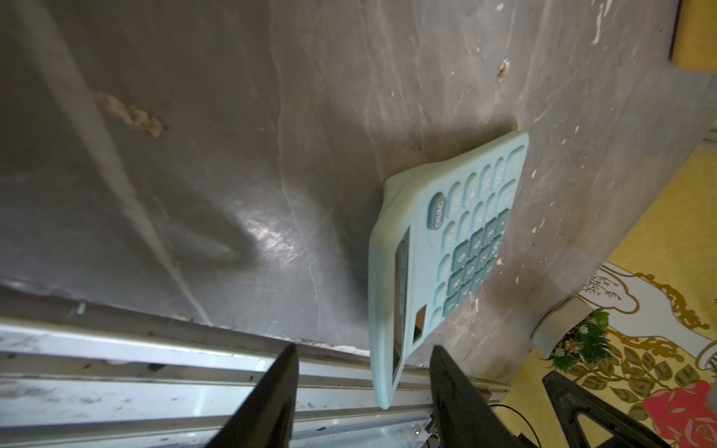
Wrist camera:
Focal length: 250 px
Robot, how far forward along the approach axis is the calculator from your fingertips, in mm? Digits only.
50
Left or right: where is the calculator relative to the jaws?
right
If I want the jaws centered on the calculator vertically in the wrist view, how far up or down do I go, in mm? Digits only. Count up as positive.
25
